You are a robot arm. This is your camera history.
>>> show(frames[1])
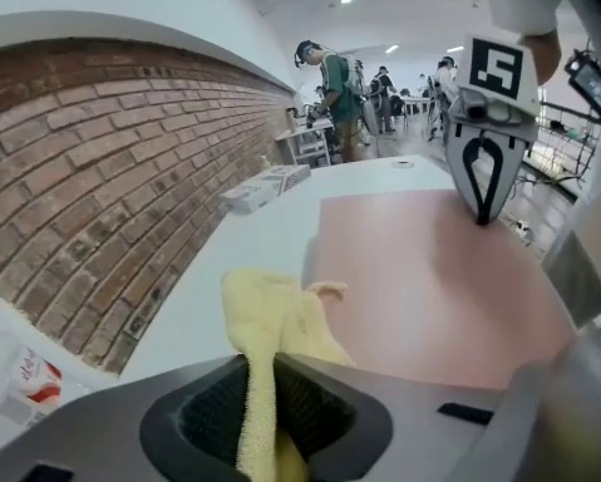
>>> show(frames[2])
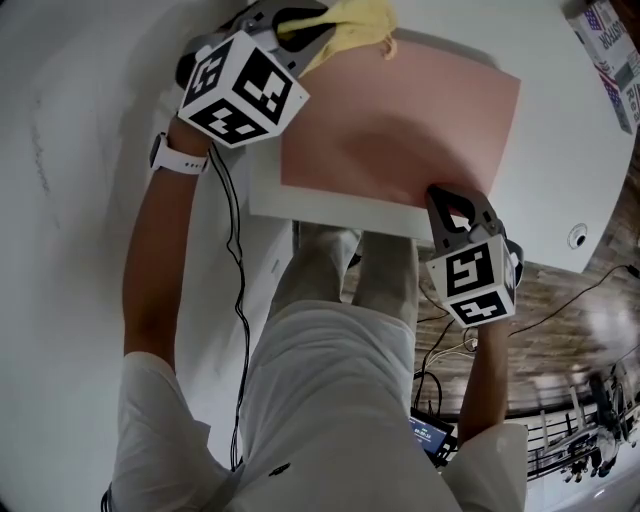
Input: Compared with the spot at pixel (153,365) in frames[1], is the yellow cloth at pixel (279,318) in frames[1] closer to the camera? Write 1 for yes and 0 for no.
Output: 1
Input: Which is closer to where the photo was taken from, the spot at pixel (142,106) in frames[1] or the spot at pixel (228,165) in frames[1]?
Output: the spot at pixel (142,106) in frames[1]
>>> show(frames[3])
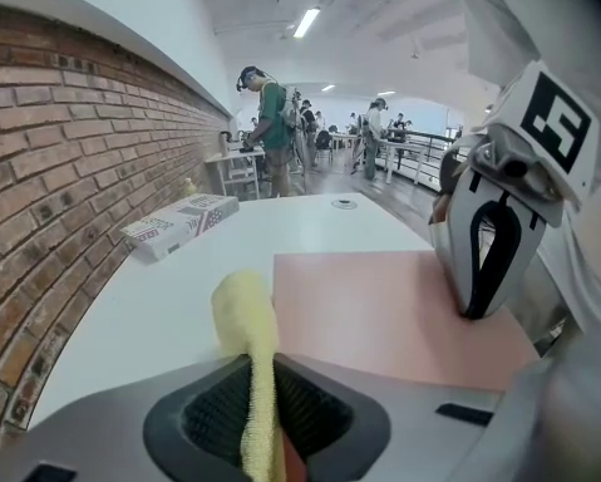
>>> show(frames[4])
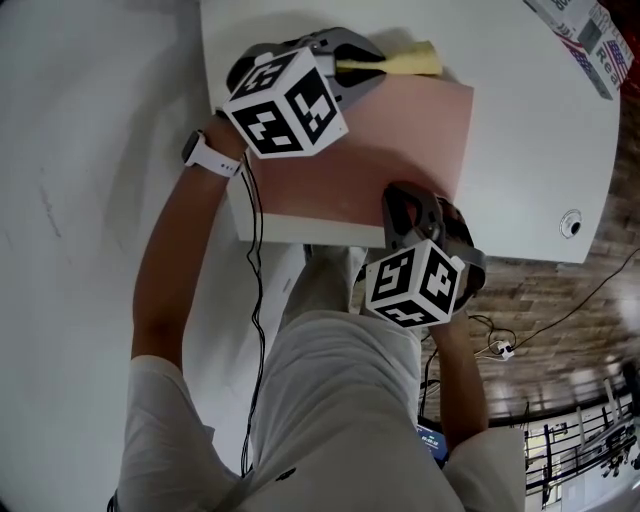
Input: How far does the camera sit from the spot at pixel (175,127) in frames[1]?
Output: 569 millimetres
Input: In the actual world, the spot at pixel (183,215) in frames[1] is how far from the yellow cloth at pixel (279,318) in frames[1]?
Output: 621 millimetres
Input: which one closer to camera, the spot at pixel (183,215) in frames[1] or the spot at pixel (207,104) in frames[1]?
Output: the spot at pixel (183,215) in frames[1]
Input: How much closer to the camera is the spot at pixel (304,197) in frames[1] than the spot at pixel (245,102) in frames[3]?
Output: 3216 millimetres
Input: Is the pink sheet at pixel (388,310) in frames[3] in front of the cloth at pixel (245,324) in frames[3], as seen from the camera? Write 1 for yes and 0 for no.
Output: 0
